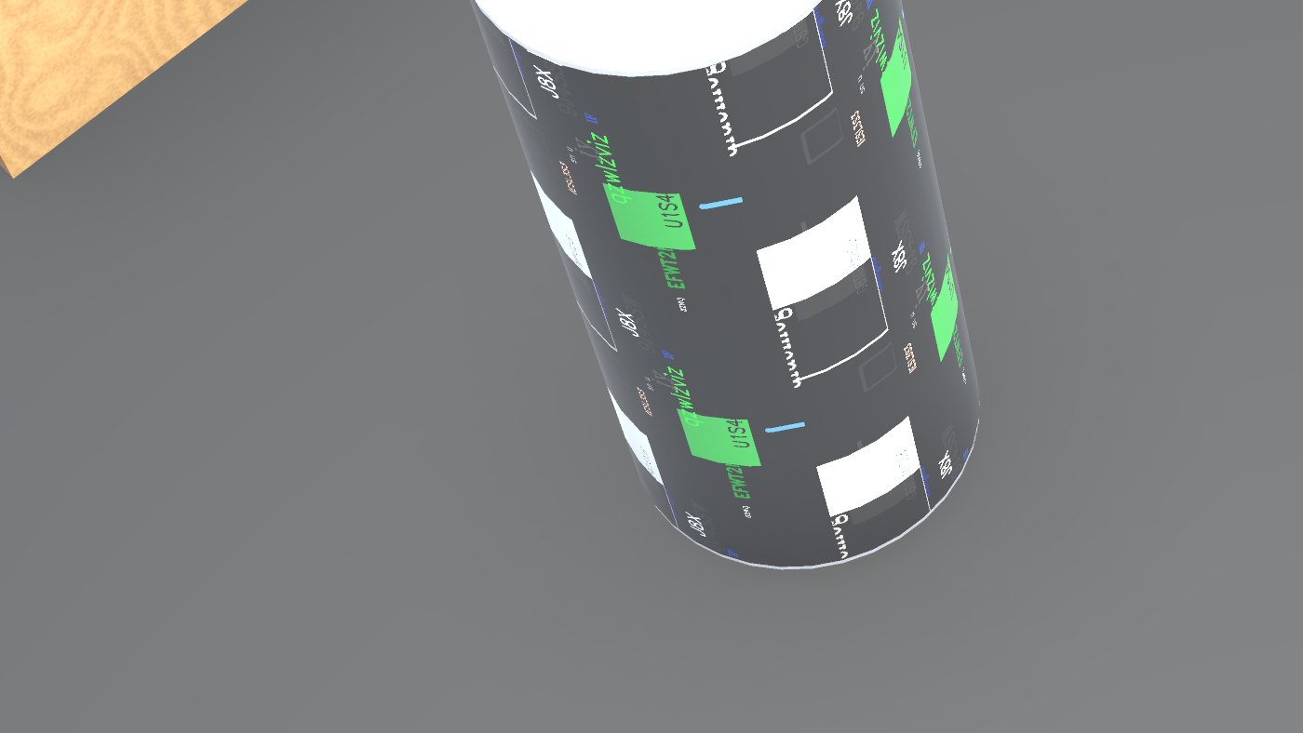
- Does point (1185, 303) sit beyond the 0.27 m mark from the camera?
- yes
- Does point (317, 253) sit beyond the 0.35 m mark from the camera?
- yes
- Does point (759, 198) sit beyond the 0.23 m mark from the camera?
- yes
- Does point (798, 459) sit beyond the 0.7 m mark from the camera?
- no
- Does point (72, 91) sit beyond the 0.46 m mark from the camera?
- yes
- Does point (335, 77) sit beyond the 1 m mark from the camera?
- no
